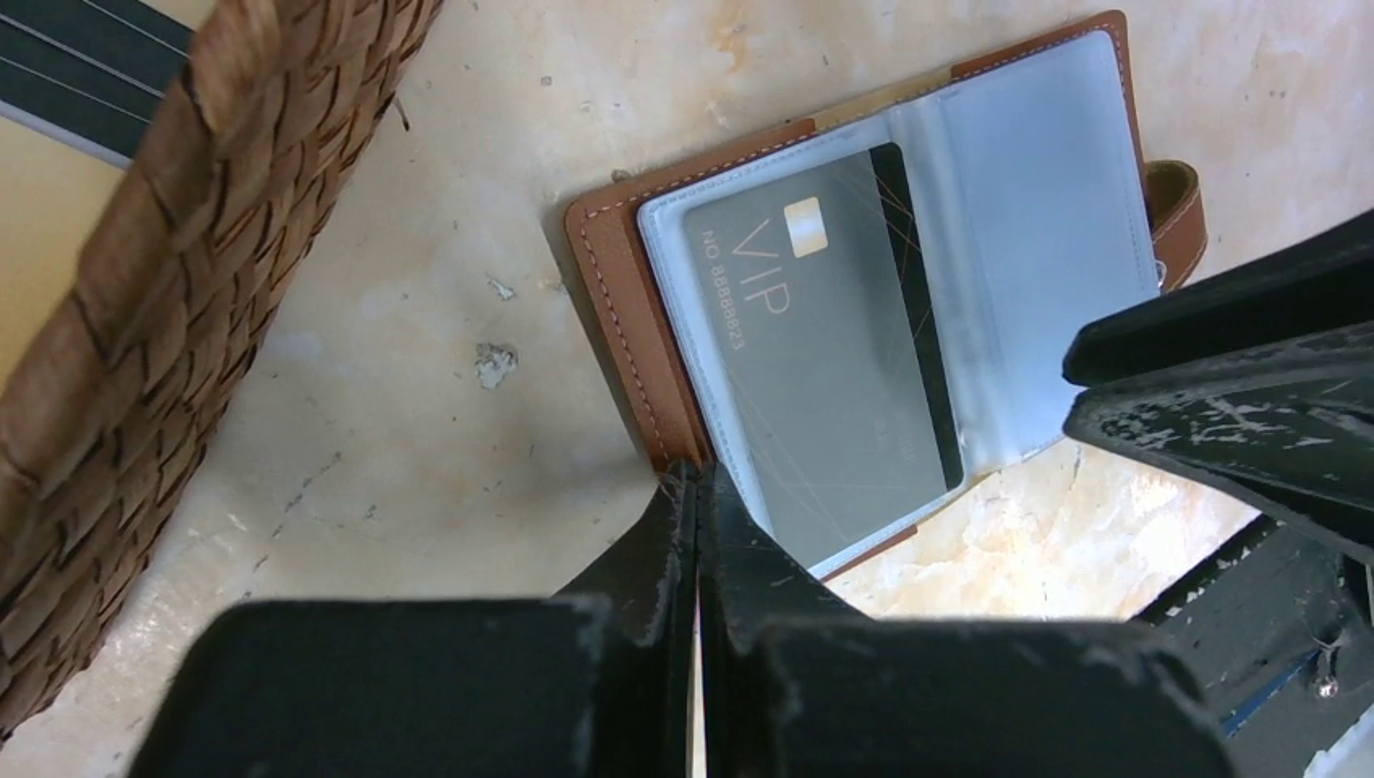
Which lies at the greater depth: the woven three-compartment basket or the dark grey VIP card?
The dark grey VIP card

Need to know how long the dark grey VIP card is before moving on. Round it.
Around 3 inches

